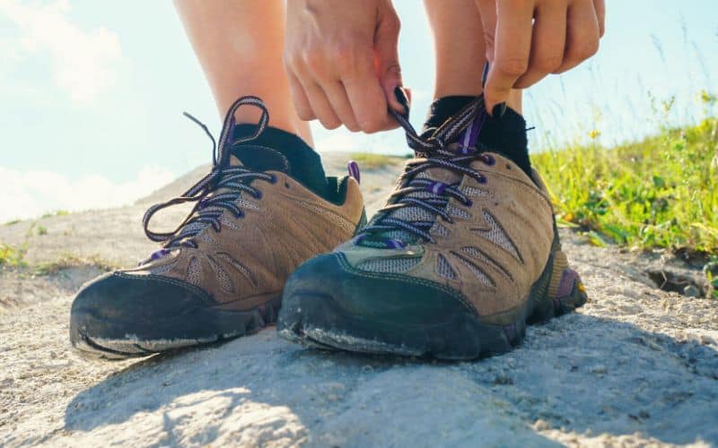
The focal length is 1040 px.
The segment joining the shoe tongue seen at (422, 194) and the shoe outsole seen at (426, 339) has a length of 116 mm.
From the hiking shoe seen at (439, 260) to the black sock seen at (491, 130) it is 110 mm.
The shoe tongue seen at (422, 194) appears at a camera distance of 706 mm.
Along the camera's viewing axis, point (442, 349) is 636 mm out.
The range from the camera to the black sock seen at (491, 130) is 717 mm.
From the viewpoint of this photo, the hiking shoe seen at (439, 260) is 663 mm away.
